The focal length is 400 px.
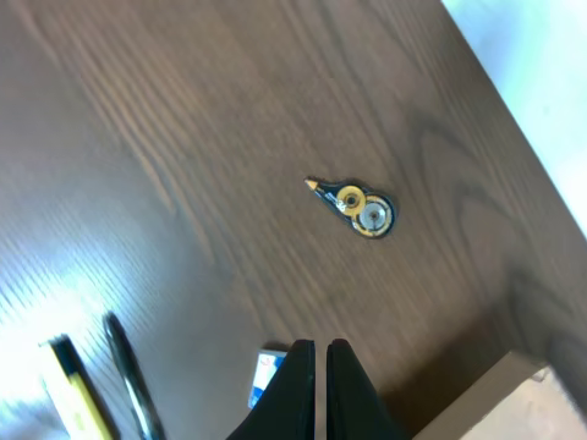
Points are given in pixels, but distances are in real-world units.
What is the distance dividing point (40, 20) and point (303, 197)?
275 mm

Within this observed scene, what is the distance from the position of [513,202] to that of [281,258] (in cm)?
26.3

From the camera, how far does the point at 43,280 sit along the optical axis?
13.98 inches

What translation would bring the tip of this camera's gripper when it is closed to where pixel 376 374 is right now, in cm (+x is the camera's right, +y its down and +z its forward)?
(8.0, 12.4, 30.5)

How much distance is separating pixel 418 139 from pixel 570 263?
0.23 meters

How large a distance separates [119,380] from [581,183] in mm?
501

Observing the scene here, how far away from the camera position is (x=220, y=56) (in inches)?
14.81

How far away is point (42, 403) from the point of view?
1.166ft

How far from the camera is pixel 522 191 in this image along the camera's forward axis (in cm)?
42.5

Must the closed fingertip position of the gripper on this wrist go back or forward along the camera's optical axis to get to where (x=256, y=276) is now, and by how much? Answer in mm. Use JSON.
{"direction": "forward", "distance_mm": 287}

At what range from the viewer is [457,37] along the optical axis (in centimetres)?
41.3

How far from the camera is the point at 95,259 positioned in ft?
1.19

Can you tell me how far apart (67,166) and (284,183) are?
7.50 inches

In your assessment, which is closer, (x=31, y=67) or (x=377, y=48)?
(x=31, y=67)

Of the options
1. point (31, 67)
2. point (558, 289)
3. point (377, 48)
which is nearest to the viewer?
point (31, 67)

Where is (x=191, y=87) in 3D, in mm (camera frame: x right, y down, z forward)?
(-94, -123, 373)

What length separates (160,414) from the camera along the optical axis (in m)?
0.37

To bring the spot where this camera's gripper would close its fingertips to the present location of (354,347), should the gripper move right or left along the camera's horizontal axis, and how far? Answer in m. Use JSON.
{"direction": "right", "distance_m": 0.056}

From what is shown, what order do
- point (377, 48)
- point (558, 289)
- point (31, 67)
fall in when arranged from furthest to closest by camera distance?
point (558, 289)
point (377, 48)
point (31, 67)

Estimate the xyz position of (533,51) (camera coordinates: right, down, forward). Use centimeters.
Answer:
(22.8, -16.0, 36.0)

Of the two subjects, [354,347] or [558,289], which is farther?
[558,289]

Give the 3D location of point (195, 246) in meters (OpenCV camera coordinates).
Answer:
(-0.090, 0.024, 0.374)

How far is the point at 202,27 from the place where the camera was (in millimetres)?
374

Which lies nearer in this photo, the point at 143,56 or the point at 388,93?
the point at 143,56

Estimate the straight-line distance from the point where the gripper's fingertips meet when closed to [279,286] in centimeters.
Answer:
29.2

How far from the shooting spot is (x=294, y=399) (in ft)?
0.22
